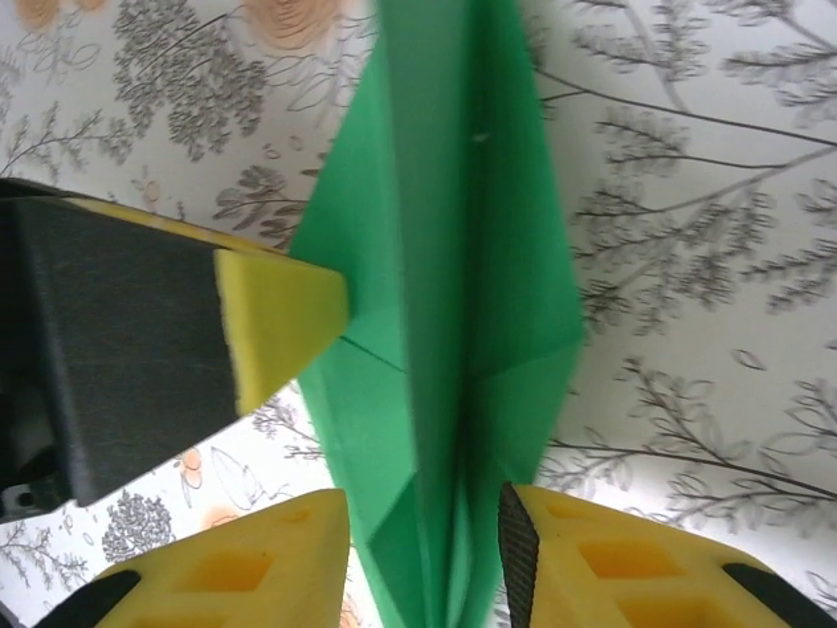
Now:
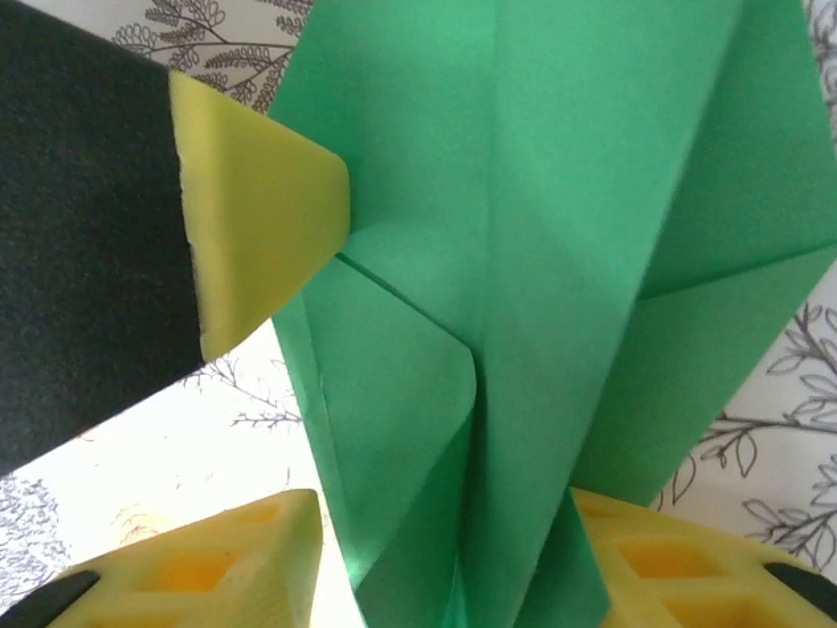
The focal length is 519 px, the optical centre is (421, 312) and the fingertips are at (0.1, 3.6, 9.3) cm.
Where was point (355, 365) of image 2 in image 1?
[360, 414]
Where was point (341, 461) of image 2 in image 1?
[353, 485]
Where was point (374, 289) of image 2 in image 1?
[367, 358]
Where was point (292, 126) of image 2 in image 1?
[303, 258]
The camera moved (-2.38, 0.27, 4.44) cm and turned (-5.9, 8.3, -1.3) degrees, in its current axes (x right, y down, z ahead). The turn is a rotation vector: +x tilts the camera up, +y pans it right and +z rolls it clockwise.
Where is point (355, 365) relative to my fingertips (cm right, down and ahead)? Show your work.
Match in image 1: (360, 414)
Lens distortion: small
Without the rotation = (360, 414) rotated by (5.9, -8.3, 1.3) degrees = (282, 359)
Disparity in x = 282 - 355 = -73 px
Pixels from centre = 282 - 421 = -139 px
Depth = (focal length * move right - pixels from centre * move ahead) / disparity = (519 * (-2.38) - (-139) * 4.44) / (-73) = (-1235.22 - (-617.16)) / (-73) = -618.06 / (-73) = 8.5 cm
Right of the camera = (x - centre x) * depth / focal length = (355 - 421) * 8.5 / 519 = -1.1 cm
Down from the camera = (y - centre y) * depth / focal length = (365 - 312) * 8.5 / 519 = 0.9 cm
From the fingertips = (right, down, depth) - fingertips = (-1.1, 0.9, 8.5) - (0.1, 3.6, 9.3) = (-1.2, -2.7, -0.8) cm
Between the fingers? no
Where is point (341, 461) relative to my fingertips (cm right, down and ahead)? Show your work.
Match in image 1: (353, 485)
Lens distortion: small
Without the rotation = (353, 485) rotated by (5.9, -8.3, 1.3) degrees = (274, 429)
Disparity in x = 274 - 341 = -67 px
Pixels from centre = 274 - 421 = -147 px
Depth = (focal length * move right - pixels from centre * move ahead) / disparity = (519 * (-2.38) - (-147) * 4.44) / (-67) = (-1235.22 - (-652.68)) / (-67) = -582.54 / (-67) = 8.7 cm
Right of the camera = (x - centre x) * depth / focal length = (341 - 421) * 8.7 / 519 = -1.3 cm
Down from the camera = (y - centre y) * depth / focal length = (461 - 312) * 8.7 / 519 = 2.5 cm
From the fingertips = (right, down, depth) - fingertips = (-1.3, 2.5, 8.7) - (0.1, 3.6, 9.3) = (-1.4, -1.1, -0.6) cm
Between the fingers? maybe
